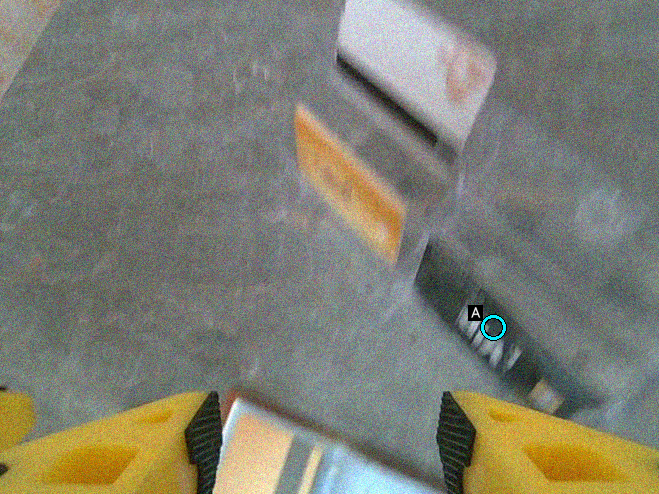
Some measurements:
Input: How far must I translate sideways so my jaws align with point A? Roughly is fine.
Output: right 68 mm
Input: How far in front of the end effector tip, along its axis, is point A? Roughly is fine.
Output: 91 mm
